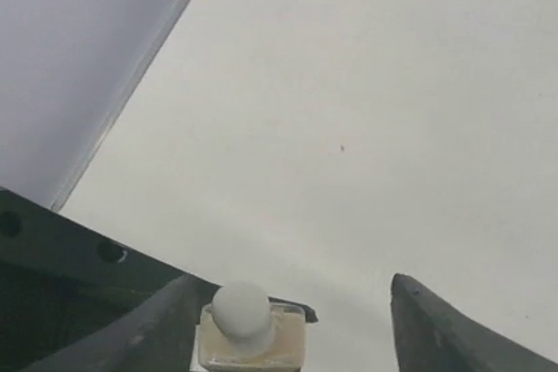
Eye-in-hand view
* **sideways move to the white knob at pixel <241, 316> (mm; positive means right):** -18
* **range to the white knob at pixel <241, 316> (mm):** 174
